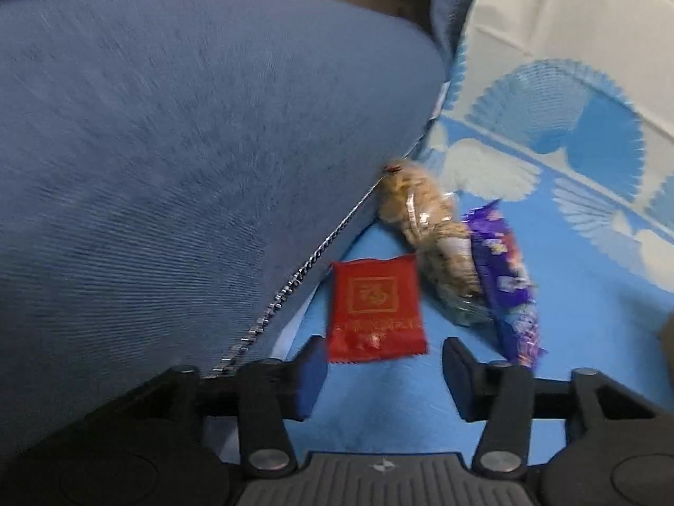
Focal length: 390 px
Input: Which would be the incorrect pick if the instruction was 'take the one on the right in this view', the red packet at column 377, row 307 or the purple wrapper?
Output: the red packet
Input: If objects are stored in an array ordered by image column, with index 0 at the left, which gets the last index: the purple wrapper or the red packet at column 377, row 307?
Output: the purple wrapper
